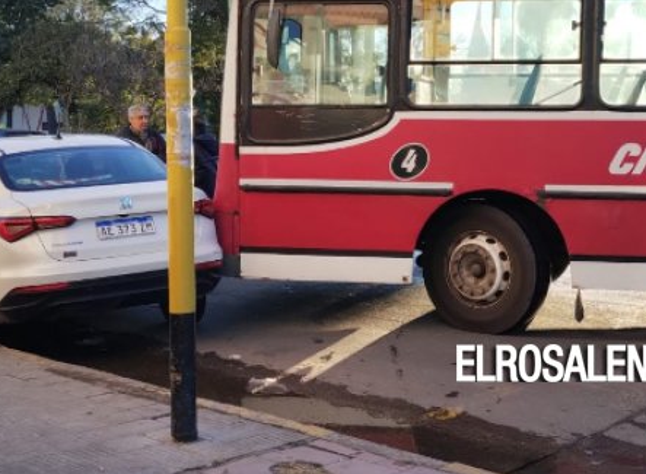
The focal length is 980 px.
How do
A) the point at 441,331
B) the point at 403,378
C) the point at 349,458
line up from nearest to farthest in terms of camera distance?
the point at 349,458 < the point at 403,378 < the point at 441,331

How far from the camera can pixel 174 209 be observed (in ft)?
16.2

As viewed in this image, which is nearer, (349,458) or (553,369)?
(349,458)

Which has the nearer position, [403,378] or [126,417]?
[126,417]

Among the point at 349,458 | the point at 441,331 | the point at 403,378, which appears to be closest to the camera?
the point at 349,458

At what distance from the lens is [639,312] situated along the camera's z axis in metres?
8.74

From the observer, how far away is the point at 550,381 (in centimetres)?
673

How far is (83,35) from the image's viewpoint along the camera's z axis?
107ft

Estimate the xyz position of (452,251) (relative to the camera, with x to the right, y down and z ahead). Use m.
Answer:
(1.04, 0.12, 7.82)

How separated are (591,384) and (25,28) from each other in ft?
110

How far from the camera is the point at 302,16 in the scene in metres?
7.86

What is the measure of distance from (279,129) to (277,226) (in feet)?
2.61

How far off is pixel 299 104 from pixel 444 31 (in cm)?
130

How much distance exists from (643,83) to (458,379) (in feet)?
8.82

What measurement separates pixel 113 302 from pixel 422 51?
10.1 feet

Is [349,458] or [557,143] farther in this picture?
[557,143]

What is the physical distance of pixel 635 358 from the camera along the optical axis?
7206 millimetres

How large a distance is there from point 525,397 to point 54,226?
354 cm

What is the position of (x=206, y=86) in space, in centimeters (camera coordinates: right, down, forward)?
(-355, -458, 2974)

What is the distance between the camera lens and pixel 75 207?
7192 mm

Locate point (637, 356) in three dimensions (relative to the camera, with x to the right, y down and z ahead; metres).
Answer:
(2.34, 0.89, 7.23)

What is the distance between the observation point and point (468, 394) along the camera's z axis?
6.44m

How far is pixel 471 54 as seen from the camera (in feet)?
24.9
